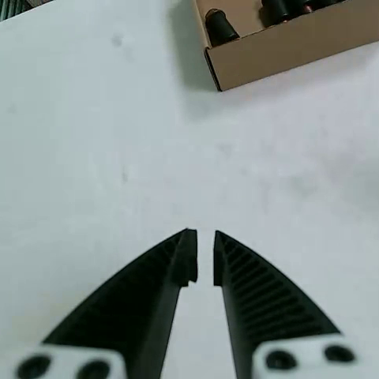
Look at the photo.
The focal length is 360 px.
Q: Tell me the distance between the camera and the box seen at (301,49).
A: 11.0 inches
Q: Please give distance of point (307,356) from point (167,200).
A: 8.1 inches
Q: What's the range from the camera to point (304,200)?
A: 9.4 inches
Q: Taking depth into account, what's the distance between the box seen at (301,49) and point (198,132)?
A: 4.1 inches
